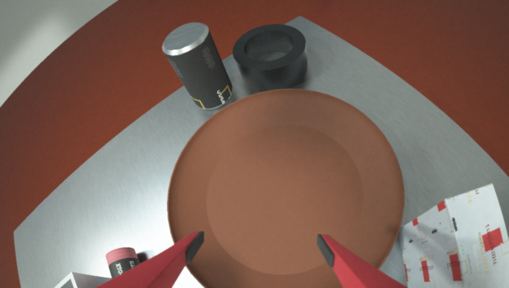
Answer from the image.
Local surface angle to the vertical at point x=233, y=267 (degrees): 69 degrees
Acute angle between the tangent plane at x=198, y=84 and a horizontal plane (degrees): 90 degrees
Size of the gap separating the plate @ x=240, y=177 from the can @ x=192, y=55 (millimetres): 30 millimetres
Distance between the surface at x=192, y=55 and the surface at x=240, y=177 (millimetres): 162 millimetres
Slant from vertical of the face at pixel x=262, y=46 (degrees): 0 degrees
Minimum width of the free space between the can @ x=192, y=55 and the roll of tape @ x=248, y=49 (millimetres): 18 millimetres
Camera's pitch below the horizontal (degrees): 58 degrees
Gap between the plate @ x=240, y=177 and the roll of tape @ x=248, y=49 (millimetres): 21 millimetres
